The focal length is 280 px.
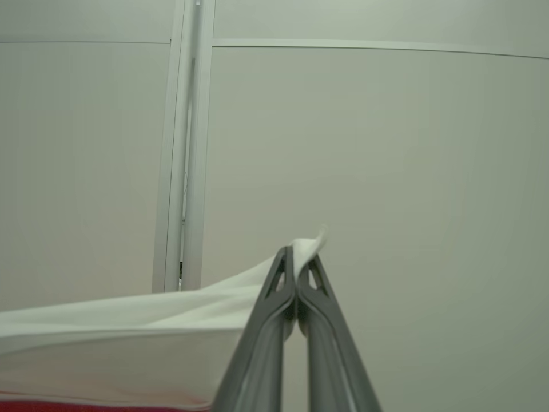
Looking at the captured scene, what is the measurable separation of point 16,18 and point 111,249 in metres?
0.417

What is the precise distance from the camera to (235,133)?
42.8 centimetres

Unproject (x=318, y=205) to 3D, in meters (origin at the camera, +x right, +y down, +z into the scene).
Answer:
(0.065, -0.001, 0.415)

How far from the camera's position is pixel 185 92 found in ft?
1.424

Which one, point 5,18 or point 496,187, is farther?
point 5,18

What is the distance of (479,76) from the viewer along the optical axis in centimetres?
41.3

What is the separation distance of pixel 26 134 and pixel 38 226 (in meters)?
0.144

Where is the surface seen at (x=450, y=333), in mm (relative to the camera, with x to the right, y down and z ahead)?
(255, 185, 392)

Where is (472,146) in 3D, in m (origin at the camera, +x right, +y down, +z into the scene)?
(0.298, -0.090, 0.406)

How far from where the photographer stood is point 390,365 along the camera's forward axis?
1.286 ft

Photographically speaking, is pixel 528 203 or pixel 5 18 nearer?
pixel 528 203

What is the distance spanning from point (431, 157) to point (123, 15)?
52.6 cm

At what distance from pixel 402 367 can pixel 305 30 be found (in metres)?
0.521

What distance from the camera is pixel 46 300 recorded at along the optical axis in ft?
1.382

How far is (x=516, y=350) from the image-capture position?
0.382 m

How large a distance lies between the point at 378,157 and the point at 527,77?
0.274 m

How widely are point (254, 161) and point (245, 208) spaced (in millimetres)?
70

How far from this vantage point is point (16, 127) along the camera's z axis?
0.449 metres

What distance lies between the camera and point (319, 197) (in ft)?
1.363

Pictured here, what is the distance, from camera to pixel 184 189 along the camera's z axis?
0.427 m
